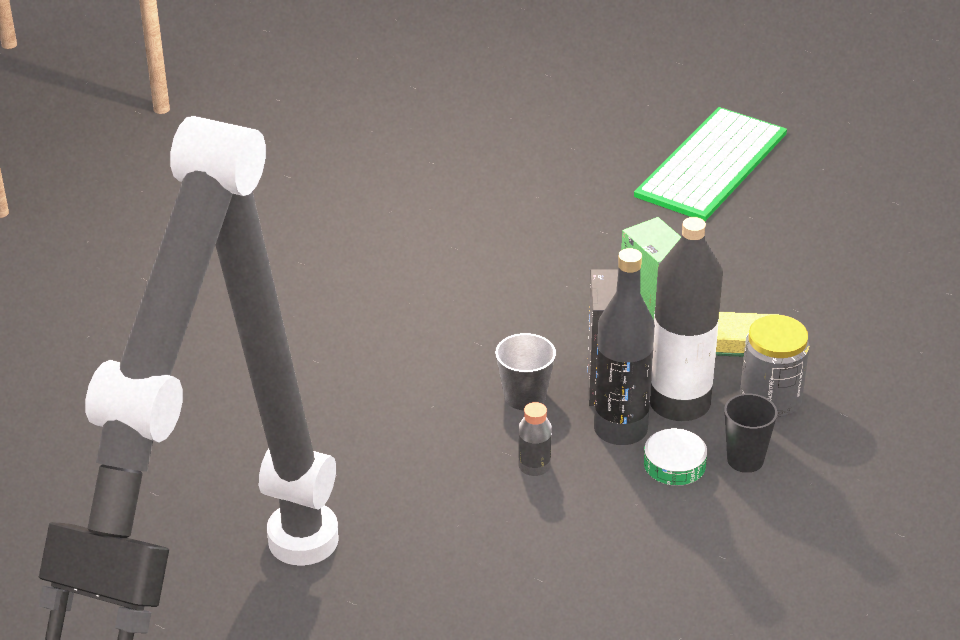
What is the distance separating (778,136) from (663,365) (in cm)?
74.1

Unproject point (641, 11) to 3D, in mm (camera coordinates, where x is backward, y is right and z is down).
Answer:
(-3602, 303, -579)

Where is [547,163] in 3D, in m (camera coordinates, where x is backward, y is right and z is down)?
(-3.207, 0.113, -0.262)

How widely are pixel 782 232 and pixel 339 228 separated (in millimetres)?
706

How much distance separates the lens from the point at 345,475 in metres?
2.619

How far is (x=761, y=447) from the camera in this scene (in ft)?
8.490

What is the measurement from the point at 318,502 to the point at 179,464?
29.7 centimetres

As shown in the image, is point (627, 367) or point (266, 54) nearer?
point (627, 367)

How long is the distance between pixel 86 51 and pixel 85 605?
1380mm

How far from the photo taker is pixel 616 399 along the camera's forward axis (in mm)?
2613

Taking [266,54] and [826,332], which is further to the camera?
[266,54]

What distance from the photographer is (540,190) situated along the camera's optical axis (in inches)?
123.87

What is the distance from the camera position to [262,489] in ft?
7.986

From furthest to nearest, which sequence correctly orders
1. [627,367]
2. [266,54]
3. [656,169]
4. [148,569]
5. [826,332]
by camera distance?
[266,54], [656,169], [826,332], [627,367], [148,569]

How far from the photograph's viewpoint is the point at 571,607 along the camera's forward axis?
242.8 cm

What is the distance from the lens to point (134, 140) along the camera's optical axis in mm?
3268

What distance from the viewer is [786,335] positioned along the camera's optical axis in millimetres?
2655
